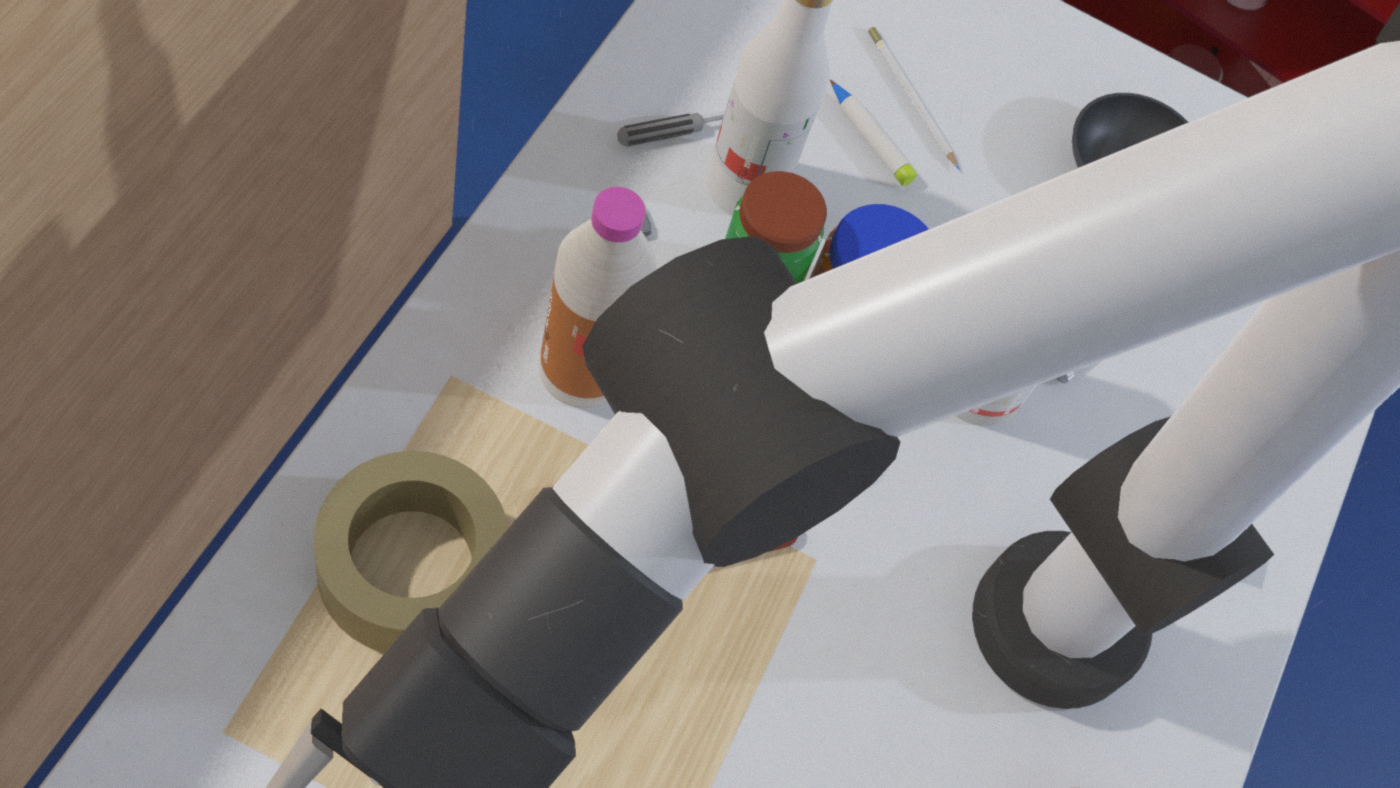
* **distance from camera to the screwdriver near x=663, y=128 (m):** 1.20
* **the spot at pixel x=1124, y=104 distance to camera (m):** 1.28
* **the spot at pixel x=111, y=251 z distance from camera (m):** 1.29
* **camera range to the bottle near x=590, y=290 (m):** 0.98
* **the spot at pixel x=801, y=274 distance from viewpoint (m):** 1.09
* **the spot at pixel x=1216, y=354 depth (m):** 1.21
* **measured depth of the spot at pixel x=573, y=340 (m):** 1.03
